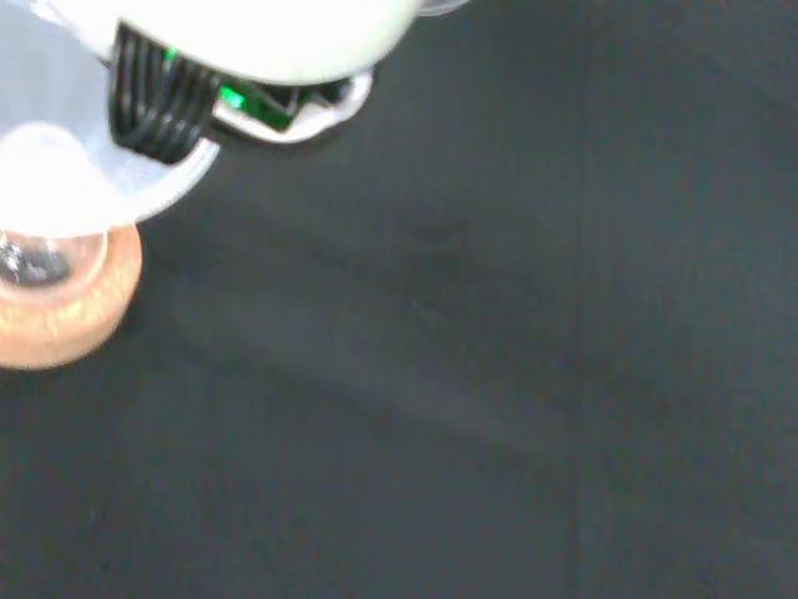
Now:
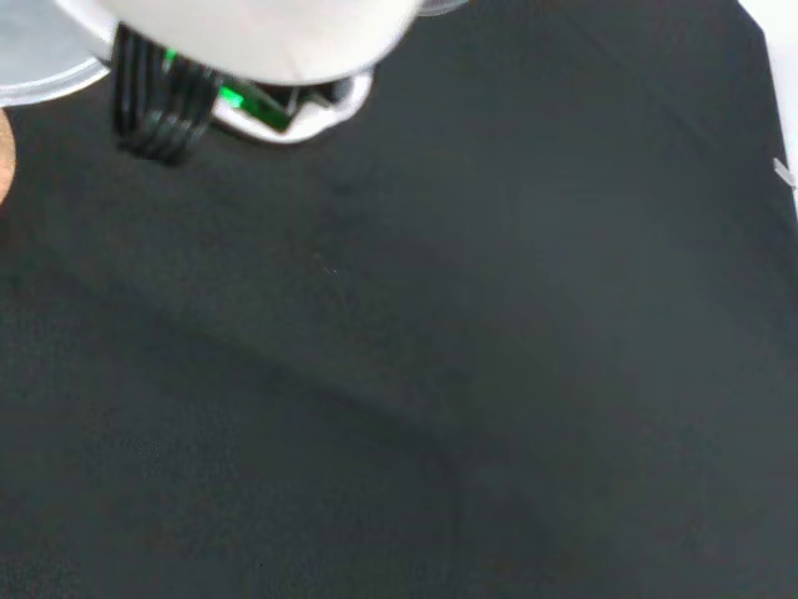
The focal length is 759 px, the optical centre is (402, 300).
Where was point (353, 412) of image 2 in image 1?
[461, 443]
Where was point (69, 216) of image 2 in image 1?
[194, 294]
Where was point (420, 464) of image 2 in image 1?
[533, 489]
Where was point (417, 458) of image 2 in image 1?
[529, 483]
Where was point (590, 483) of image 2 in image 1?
[718, 496]
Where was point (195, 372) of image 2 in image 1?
[312, 419]
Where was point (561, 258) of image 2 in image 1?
[664, 271]
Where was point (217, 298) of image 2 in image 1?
[326, 351]
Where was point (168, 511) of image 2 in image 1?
[299, 546]
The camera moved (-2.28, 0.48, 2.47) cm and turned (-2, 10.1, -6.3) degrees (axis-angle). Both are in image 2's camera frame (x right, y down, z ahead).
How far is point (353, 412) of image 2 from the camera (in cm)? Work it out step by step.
Match in image 1: (461, 443)
Lens distortion: small
Corrected for the turn = (461, 443) rotated by (2, -10.1, 6.3) degrees = (313, 414)
Parallax in x = 313 − 353 = -40 px
Pixels from centre = 313 − 402 = -89 px
Depth = (focal length × move right − pixels from centre × move ahead) ÷ parallax = (759 × (-2.28) − (-89) × 2.47) ÷ (-40) = (-1730.52 − (-219.83)) ÷ (-40) = -1510.69 ÷ (-40) = 37.8 cm
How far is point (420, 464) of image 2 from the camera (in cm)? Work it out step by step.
Match in image 1: (533, 489)
Lens distortion: small
Corrected for the turn = (533, 489) rotated by (2, -10.1, 6.3) degrees = (378, 465)
Parallax in x = 378 − 420 = -42 px
Pixels from centre = 378 − 402 = -24 px
Depth = (focal length × move right − pixels from centre × move ahead) ÷ parallax = (759 × (-2.28) − (-24) × 2.47) ÷ (-42) = (-1730.52 − (-59.28)) ÷ (-42) = -1671.24 ÷ (-42) = 39.8 cm
